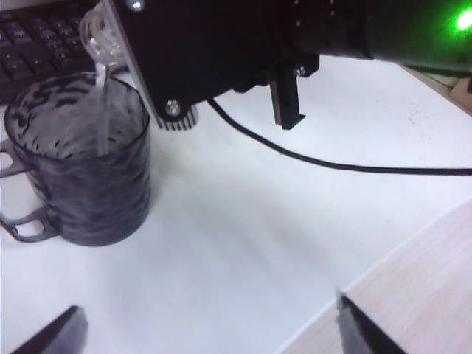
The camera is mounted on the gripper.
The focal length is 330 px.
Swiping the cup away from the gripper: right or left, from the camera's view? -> left
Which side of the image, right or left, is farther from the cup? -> right
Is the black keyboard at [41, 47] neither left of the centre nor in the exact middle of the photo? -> no
